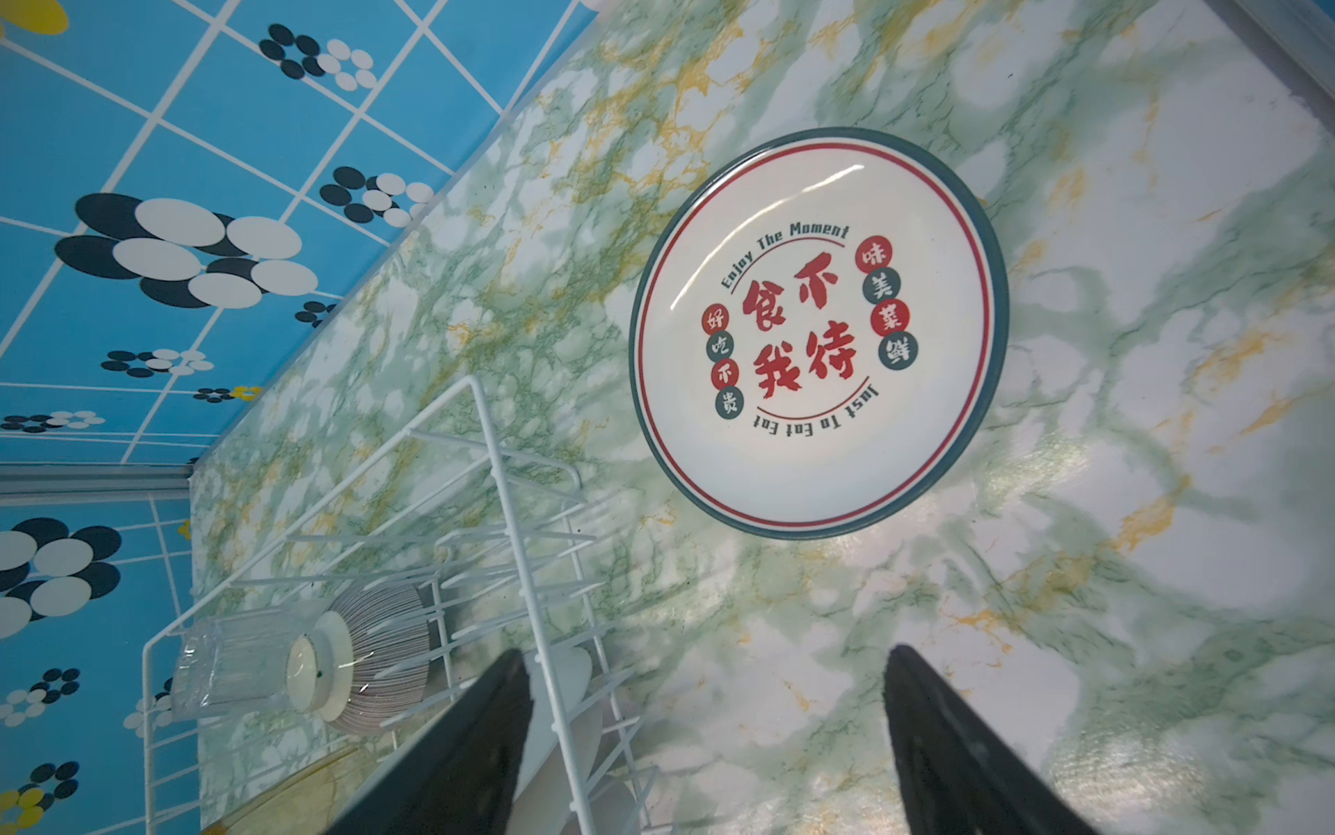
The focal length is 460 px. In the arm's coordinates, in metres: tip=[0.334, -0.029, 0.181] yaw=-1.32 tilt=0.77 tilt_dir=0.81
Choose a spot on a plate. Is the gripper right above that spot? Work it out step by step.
Plate: pixel (822, 314)
Where the gripper would land: (849, 556)
Error right in the image ≈ -0.004 m
Error up in the image ≈ 0.121 m
Image right, in the arm's axes = (cos(yaw), sin(yaw)) = (cos(-1.32), sin(-1.32)) = (0.248, -0.969)
Image up, in the arm's axes = (-sin(yaw), cos(yaw)) = (0.969, 0.248)
Move = error right × image right + error up × image up = -0.004 × (0.248, -0.969) + 0.121 × (0.969, 0.248) = (0.116, 0.034) m
Goal = tip + move = (0.334, -0.029) + (0.116, 0.034) = (0.450, 0.005) m
Distance to move = √(0.116² + 0.034²) = 0.121 m
Lined up (within 0.02 m)? 0.121 ≥ 0.02, so no
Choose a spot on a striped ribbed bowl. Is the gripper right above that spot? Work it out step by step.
Striped ribbed bowl: pixel (373, 653)
Where the gripper would land: (849, 556)
Error right in the image ≈ -0.327 m
Error up in the image ≈ -0.076 m
Image right, in the arm's axes = (cos(yaw), sin(yaw)) = (cos(-1.32), sin(-1.32)) = (0.248, -0.969)
Image up, in the arm's axes = (-sin(yaw), cos(yaw)) = (0.969, 0.248)
Move = error right × image right + error up × image up = -0.327 × (0.248, -0.969) + (-0.076) × (0.969, 0.248) = (-0.155, 0.298) m
Goal = tip + move = (0.334, -0.029) + (-0.155, 0.298) = (0.179, 0.269) m
Distance to move = √((-0.155)² + 0.298²) = 0.336 m
Lined up (within 0.02 m)? 0.336 ≥ 0.02, so no
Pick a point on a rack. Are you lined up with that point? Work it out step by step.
Rack: pixel (484, 506)
Where the gripper would land: (849, 556)
Error right in the image ≈ -0.292 m
Error up in the image ≈ 0.020 m
Image right, in the arm's axes = (cos(yaw), sin(yaw)) = (cos(-1.32), sin(-1.32)) = (0.248, -0.969)
Image up, in the arm's axes = (-sin(yaw), cos(yaw)) = (0.969, 0.248)
Move = error right × image right + error up × image up = -0.292 × (0.248, -0.969) + 0.020 × (0.969, 0.248) = (-0.053, 0.288) m
Goal = tip + move = (0.334, -0.029) + (-0.053, 0.288) = (0.281, 0.259) m
Distance to move = √((-0.053)² + 0.288²) = 0.293 m
Lined up (within 0.02 m)? 0.293 ≥ 0.02, so no
